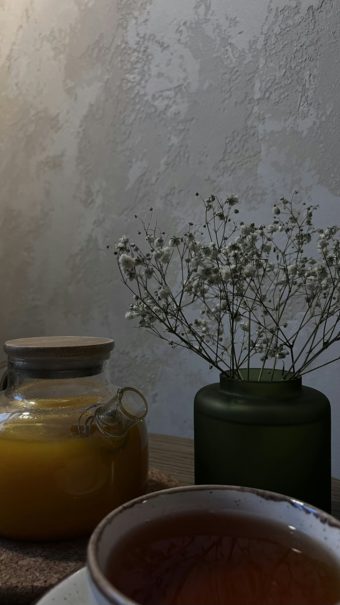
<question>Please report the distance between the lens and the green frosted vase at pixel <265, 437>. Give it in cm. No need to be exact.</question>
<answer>54 centimetres</answer>
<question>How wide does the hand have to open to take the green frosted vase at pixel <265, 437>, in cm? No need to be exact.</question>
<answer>12 centimetres</answer>
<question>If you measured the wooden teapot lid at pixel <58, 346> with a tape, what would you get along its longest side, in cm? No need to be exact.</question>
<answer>9 centimetres</answer>
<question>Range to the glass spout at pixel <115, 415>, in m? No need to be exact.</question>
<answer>0.55 metres</answer>
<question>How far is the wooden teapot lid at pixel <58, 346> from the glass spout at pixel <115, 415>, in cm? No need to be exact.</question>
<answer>8 centimetres</answer>
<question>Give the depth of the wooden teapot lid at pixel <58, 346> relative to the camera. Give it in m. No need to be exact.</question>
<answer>0.53 metres</answer>
